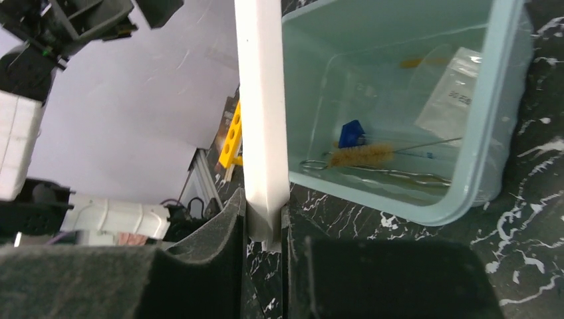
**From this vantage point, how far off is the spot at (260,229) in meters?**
0.122

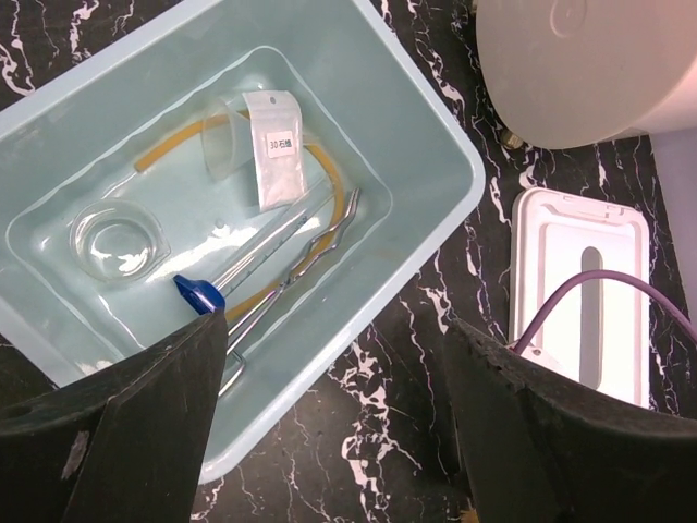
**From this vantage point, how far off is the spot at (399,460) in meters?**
0.459

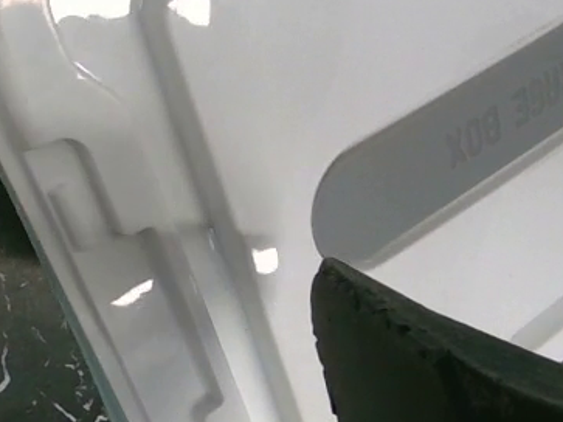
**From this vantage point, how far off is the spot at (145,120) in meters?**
0.143

